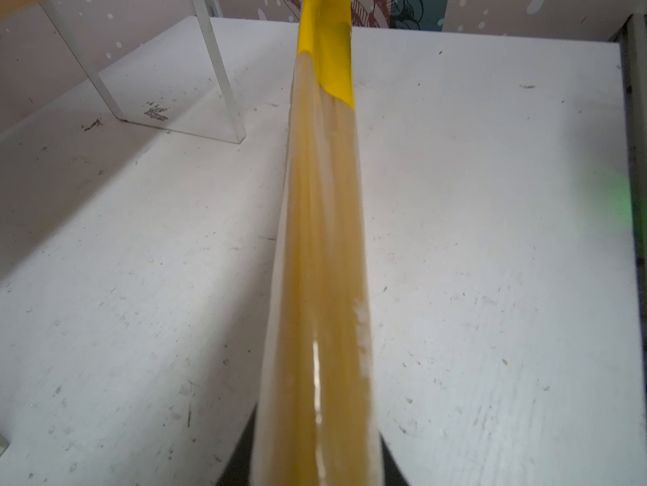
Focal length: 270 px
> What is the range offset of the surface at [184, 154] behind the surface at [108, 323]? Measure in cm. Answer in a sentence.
From the camera, the surface at [184, 154] is more distant than the surface at [108, 323] by 10.2 centimetres.
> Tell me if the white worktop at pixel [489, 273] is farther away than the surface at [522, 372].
yep
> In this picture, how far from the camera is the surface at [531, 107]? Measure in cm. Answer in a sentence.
The surface at [531, 107] is at a depth of 27.9 centimetres.
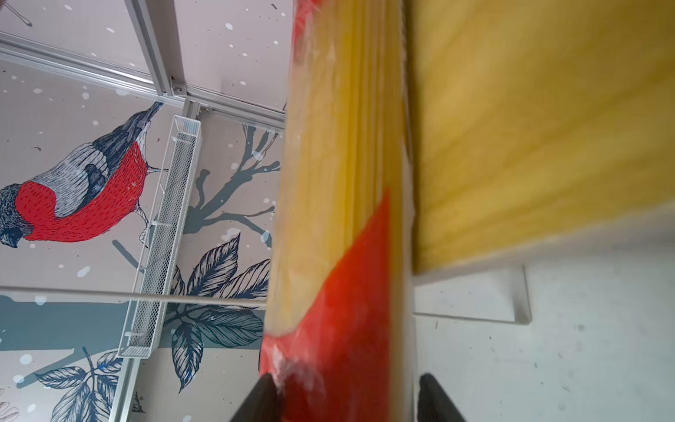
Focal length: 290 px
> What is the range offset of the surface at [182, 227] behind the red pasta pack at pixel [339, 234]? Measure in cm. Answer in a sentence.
From the camera, the surface at [182, 227] is more distant than the red pasta pack at pixel [339, 234] by 58.4 centimetres.
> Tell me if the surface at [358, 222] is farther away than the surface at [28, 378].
nope
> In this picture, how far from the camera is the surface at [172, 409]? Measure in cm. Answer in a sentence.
The surface at [172, 409] is at a depth of 61.2 centimetres.
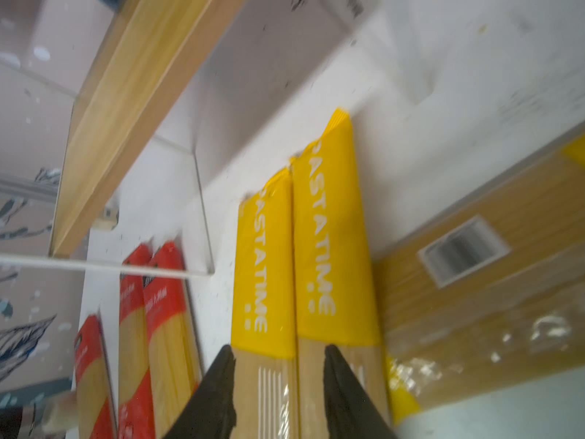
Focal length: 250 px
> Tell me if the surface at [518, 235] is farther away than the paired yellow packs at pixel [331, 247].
nope
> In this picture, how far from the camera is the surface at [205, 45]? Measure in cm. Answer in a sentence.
The surface at [205, 45] is at a depth of 11.2 centimetres.
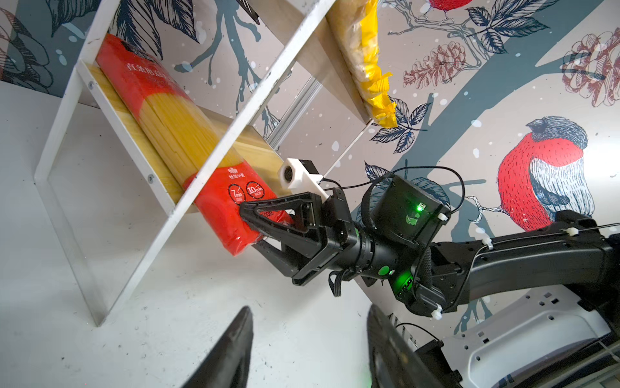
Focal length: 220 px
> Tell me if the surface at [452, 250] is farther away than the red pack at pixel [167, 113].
yep
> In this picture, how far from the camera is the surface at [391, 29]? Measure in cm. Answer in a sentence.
The surface at [391, 29] is at a depth of 72.0 centimetres.
